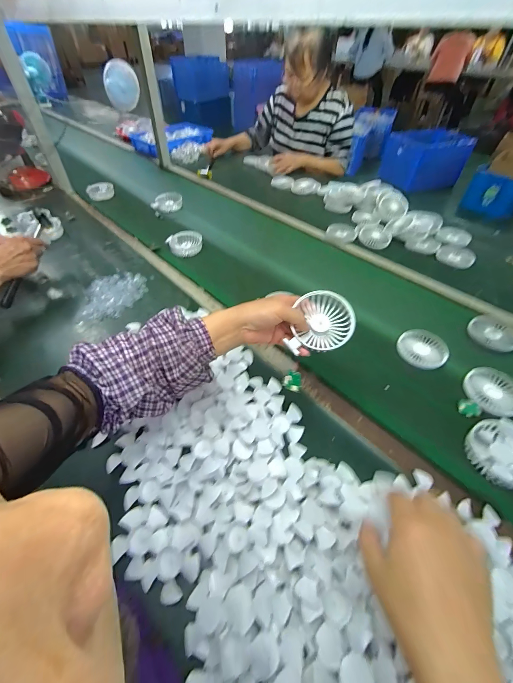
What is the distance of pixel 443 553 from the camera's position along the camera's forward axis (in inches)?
9.42

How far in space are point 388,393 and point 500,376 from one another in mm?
216

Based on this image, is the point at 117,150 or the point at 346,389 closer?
the point at 346,389

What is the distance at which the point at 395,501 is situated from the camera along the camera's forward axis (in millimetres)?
287

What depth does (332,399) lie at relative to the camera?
533 mm

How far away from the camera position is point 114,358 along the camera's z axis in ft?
1.155

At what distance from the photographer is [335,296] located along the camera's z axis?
440 millimetres

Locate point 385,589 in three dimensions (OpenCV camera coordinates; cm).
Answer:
(9.6, 18.3, 24.0)

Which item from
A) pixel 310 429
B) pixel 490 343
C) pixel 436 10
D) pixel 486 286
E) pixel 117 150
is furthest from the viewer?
pixel 117 150

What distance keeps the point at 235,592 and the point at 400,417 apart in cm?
34.9

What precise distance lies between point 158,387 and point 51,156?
1.655 m

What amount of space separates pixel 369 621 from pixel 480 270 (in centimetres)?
81.8

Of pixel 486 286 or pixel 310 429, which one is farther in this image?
pixel 486 286

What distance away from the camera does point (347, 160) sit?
133.4 cm

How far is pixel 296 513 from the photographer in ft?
1.262

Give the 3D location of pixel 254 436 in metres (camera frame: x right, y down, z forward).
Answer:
(-0.005, 0.136, 0.447)

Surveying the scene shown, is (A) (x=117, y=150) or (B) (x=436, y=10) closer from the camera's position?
(B) (x=436, y=10)

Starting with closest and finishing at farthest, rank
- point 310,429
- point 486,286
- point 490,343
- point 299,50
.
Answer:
1. point 310,429
2. point 490,343
3. point 486,286
4. point 299,50

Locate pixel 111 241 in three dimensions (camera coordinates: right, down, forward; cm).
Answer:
(-43.6, -30.6, 84.9)

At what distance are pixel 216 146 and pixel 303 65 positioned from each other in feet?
1.642

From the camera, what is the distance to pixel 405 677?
0.311 metres

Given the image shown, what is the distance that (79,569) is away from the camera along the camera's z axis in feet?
0.225

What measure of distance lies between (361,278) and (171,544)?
2.240ft
